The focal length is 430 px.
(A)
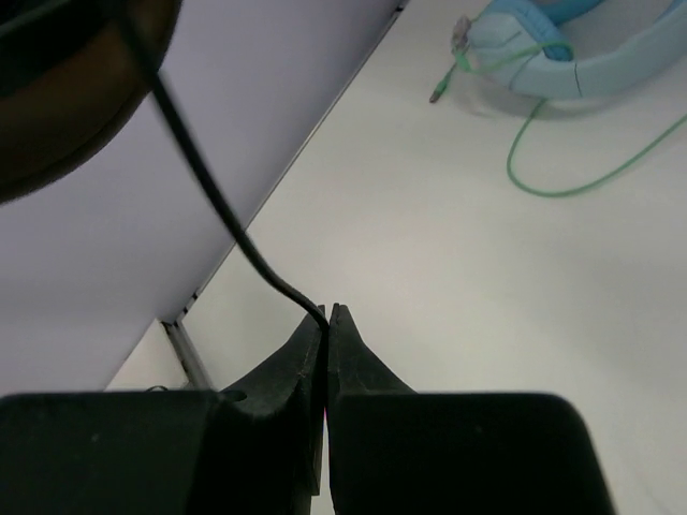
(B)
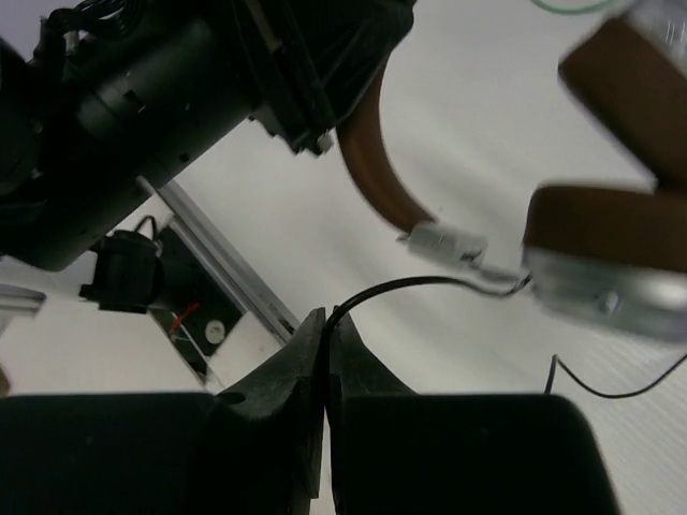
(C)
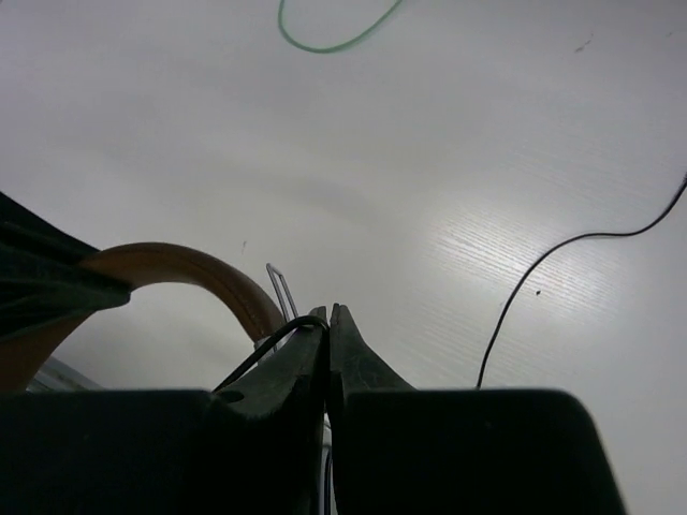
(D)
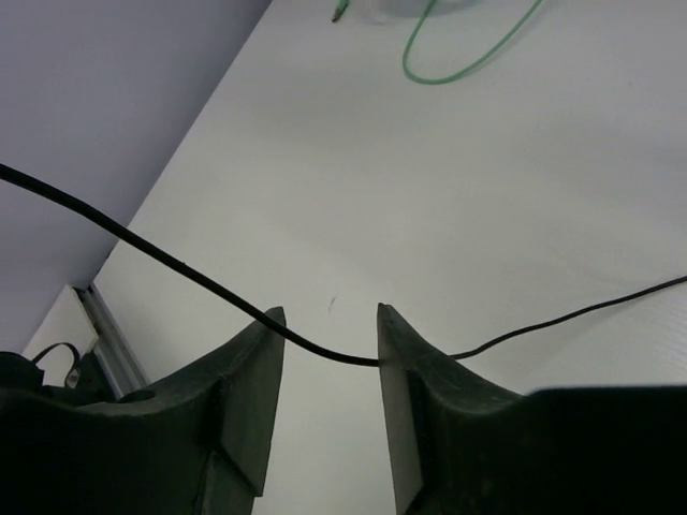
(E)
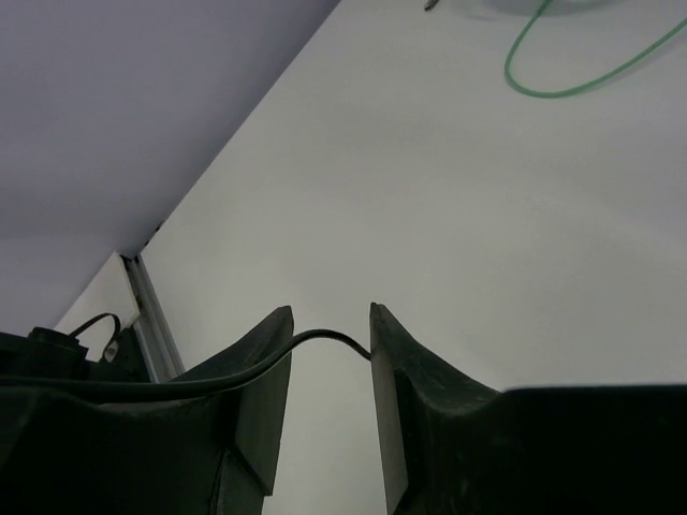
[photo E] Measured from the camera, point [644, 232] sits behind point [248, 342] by fourteen centimetres.
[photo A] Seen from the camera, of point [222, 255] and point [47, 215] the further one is point [222, 255].
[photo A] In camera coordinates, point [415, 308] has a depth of forty-three centimetres.
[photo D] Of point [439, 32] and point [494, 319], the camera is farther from point [439, 32].
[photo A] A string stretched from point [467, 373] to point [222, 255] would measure forty-eight centimetres.
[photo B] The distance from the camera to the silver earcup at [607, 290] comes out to fifteen centimetres.
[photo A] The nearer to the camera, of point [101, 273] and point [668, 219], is point [668, 219].
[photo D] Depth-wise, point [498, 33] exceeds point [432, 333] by seven centimetres.
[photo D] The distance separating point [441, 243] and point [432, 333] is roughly seven centimetres.
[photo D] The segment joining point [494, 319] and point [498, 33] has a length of twenty-five centimetres.
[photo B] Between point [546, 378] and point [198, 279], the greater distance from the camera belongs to point [198, 279].
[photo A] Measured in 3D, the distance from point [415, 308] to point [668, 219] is twenty-two centimetres.
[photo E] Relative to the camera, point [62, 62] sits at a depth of fifty-three centimetres.
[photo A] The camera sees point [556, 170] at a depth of thirty-nine centimetres.
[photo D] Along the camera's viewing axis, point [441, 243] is thirty-one centimetres out.
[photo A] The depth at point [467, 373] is thirty-six centimetres.
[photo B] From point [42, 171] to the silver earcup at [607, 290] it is twenty centimetres.
